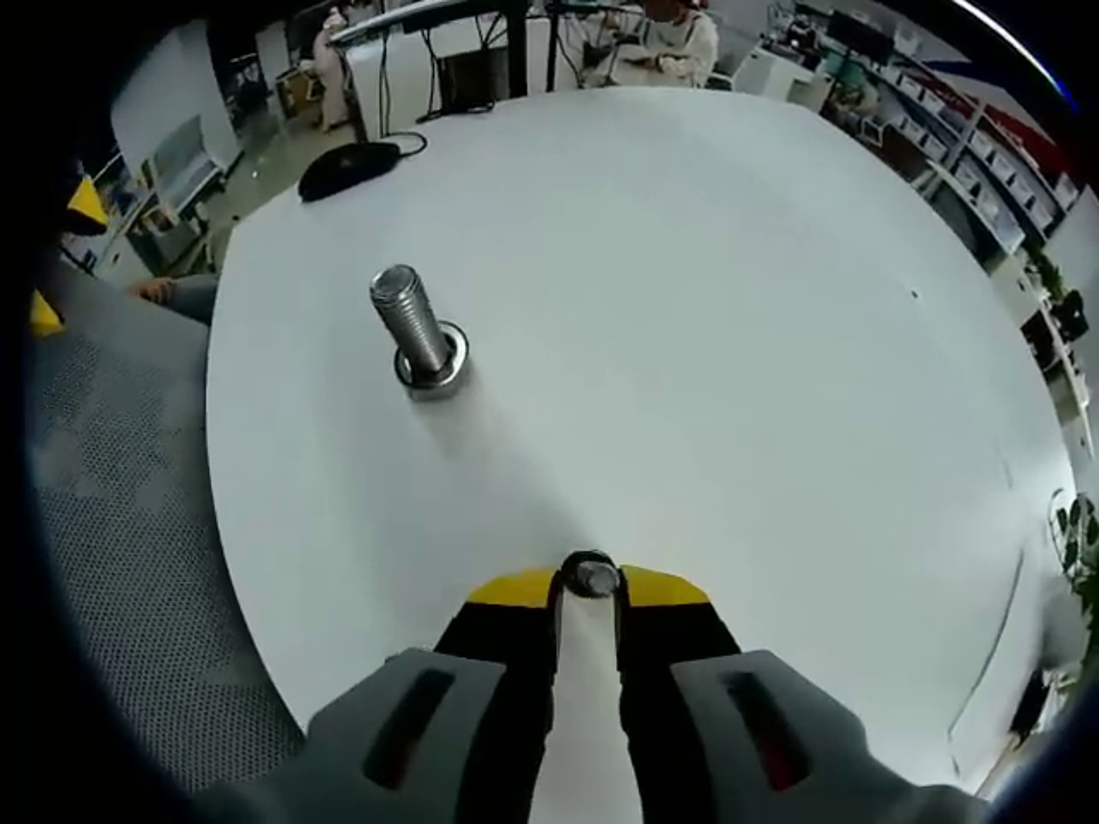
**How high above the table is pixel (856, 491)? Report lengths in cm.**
0.0

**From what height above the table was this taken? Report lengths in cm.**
15.2

